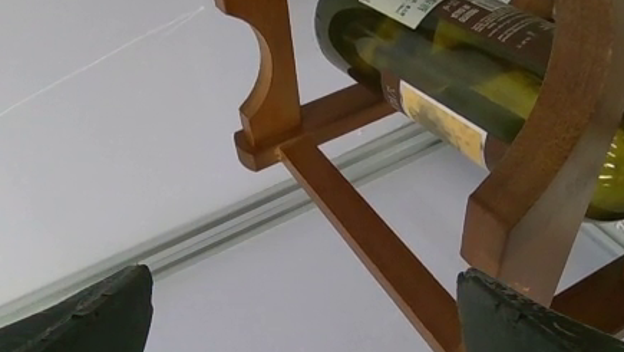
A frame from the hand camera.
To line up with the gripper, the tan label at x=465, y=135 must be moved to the left in this image.
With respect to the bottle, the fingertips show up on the left side of the frame.
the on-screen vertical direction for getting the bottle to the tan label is down
